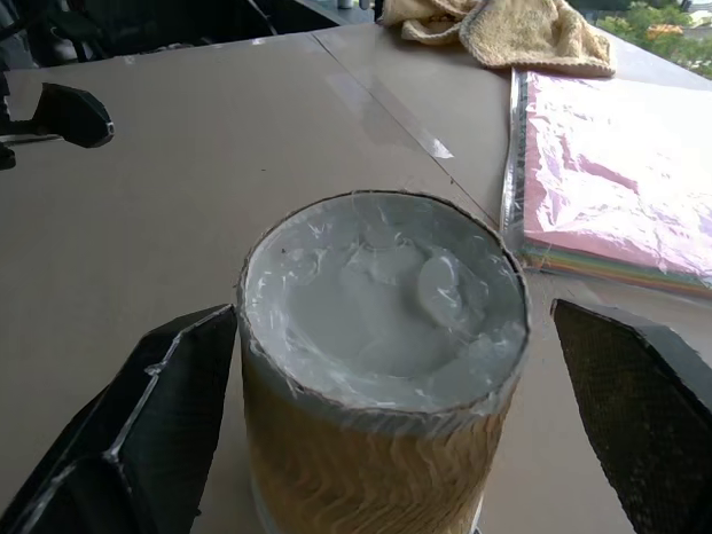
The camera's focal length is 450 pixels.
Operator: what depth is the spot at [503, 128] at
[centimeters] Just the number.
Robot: 40.0
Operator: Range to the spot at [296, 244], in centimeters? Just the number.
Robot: 9.2
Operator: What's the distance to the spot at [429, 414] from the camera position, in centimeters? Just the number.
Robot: 6.8
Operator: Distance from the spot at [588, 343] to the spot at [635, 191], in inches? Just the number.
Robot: 10.6
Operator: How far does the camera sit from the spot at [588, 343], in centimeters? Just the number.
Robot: 8.4
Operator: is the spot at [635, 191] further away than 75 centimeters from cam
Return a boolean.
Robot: False
